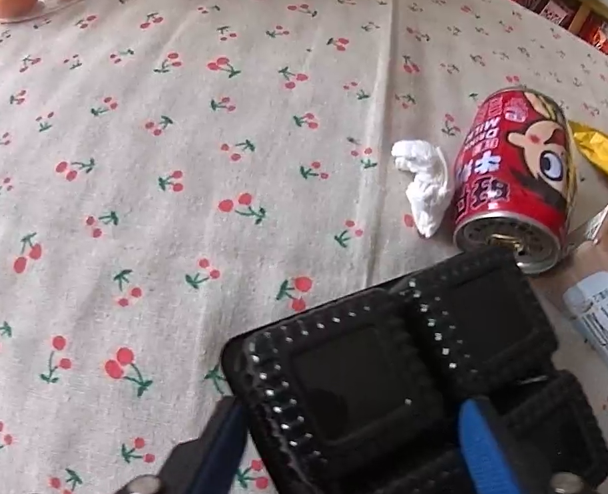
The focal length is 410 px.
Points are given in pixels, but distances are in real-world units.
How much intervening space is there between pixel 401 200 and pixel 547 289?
8.4cm

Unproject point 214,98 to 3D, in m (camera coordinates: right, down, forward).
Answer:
(-0.044, -0.072, 0.187)

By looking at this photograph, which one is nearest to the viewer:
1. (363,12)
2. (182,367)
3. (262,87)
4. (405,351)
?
(405,351)

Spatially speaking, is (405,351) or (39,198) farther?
(39,198)

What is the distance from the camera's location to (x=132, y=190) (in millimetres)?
160

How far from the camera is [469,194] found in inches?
6.29

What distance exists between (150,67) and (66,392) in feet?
0.524

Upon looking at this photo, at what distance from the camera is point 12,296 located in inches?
5.23

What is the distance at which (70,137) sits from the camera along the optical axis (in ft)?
0.547

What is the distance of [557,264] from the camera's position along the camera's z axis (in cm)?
16.3

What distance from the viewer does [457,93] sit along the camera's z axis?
0.229 m

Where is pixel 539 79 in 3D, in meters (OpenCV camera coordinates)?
(0.176, -0.137, 0.262)

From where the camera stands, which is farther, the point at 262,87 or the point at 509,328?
the point at 262,87

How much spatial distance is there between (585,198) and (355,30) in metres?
0.180

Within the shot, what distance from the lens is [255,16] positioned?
22.1 centimetres

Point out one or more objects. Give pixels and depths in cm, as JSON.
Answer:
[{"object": "cherry-print tablecloth", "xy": [70, 230], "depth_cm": 14.9}, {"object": "red cartoon can", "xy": [517, 176], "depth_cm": 15.0}, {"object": "crumpled tissue", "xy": [423, 183], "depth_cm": 16.1}, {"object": "black compartment tray", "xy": [370, 389], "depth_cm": 10.3}]

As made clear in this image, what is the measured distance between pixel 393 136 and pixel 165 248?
0.119 m

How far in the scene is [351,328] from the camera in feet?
0.357
